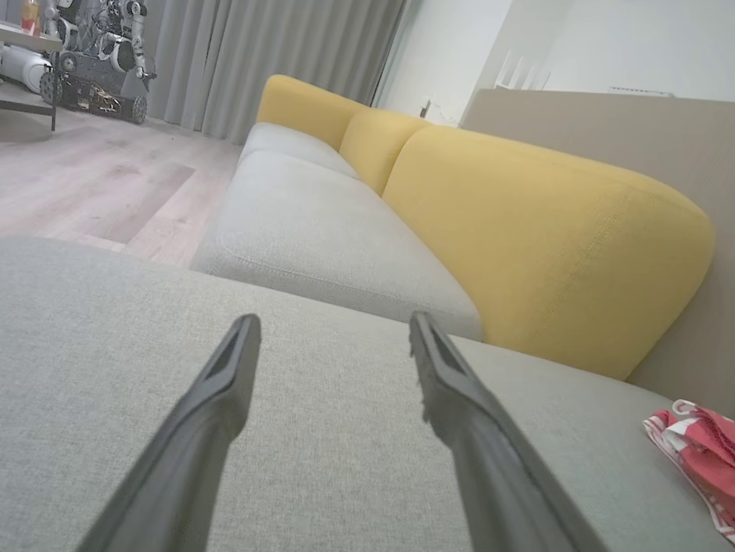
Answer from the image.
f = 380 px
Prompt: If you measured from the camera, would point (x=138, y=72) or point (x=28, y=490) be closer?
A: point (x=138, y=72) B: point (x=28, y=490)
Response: B

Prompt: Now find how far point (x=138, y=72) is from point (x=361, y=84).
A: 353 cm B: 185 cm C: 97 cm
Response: B

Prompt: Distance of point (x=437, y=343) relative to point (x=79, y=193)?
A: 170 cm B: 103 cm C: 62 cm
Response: A

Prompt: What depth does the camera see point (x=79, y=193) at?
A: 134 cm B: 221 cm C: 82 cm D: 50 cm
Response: A

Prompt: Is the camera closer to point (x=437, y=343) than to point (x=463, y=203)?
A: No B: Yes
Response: B

